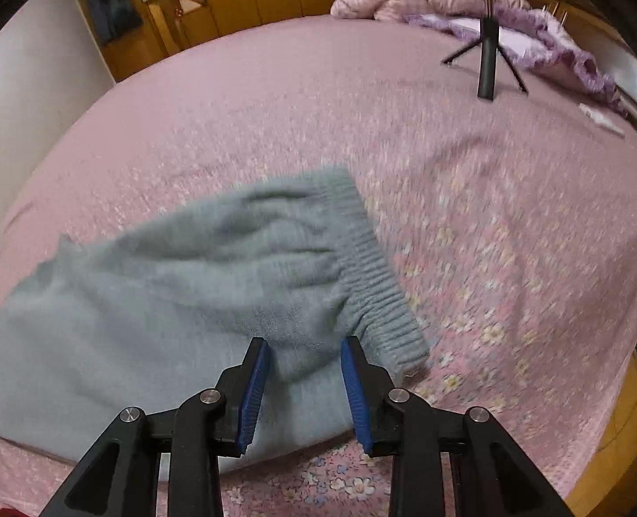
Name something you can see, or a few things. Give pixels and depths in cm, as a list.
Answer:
- waistband (377, 270): 14.9 cm

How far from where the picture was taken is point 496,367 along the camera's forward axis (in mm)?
122

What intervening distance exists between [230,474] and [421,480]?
0.122 meters

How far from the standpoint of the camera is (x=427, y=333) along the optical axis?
0.140 m

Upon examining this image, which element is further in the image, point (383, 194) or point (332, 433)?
point (383, 194)

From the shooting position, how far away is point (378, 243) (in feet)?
0.524

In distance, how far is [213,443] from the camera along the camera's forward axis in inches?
2.33

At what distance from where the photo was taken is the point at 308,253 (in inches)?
6.17

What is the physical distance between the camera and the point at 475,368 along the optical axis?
4.88 inches

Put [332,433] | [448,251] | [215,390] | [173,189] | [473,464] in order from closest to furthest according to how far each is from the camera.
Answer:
[473,464]
[215,390]
[332,433]
[448,251]
[173,189]

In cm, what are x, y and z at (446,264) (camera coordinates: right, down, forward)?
(8.3, 0.3, 16.2)

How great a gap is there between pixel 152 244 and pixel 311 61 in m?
0.457

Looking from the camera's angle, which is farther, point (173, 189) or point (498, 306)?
point (173, 189)

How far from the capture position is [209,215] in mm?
172

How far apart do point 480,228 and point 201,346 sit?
0.204m

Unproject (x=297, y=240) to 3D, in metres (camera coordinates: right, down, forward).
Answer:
(-0.013, -0.011, 0.163)

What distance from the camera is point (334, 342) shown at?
13.4 centimetres

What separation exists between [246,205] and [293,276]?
6.3 cm
